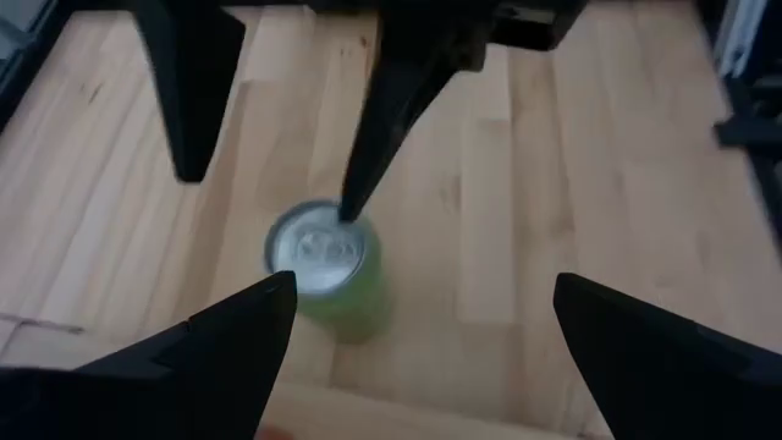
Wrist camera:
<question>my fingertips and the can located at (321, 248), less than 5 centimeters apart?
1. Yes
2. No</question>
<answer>2.</answer>
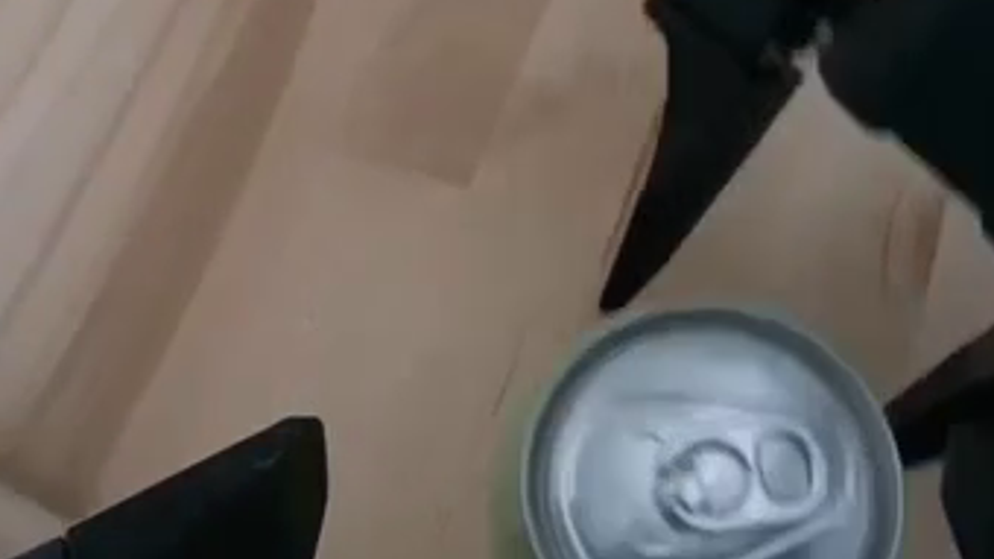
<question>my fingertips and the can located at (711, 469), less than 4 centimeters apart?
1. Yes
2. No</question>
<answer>1.</answer>
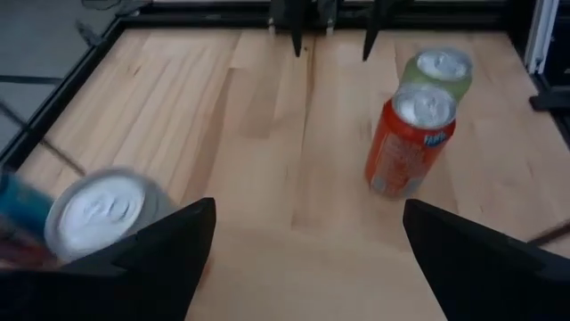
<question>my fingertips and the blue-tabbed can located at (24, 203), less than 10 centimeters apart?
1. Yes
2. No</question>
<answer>2.</answer>
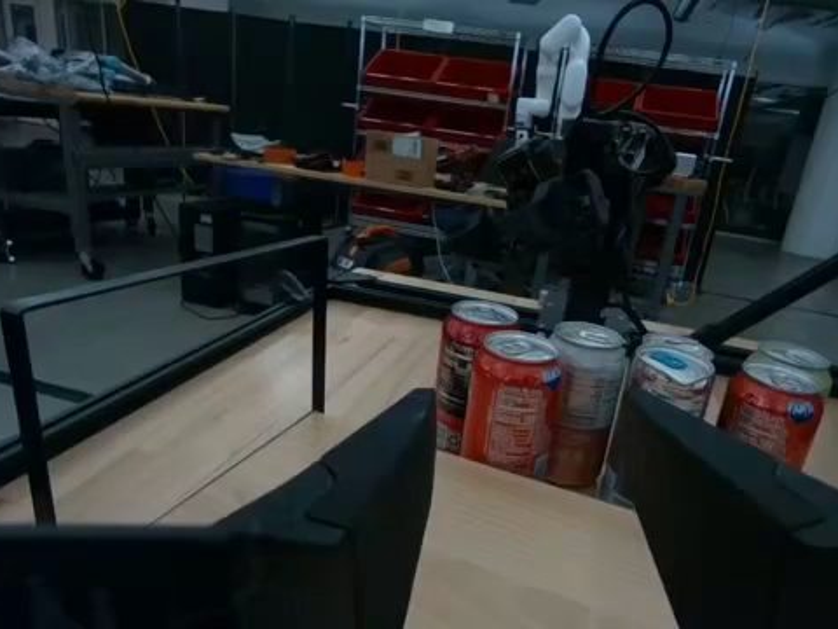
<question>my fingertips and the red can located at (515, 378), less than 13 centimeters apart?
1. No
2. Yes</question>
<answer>1.</answer>
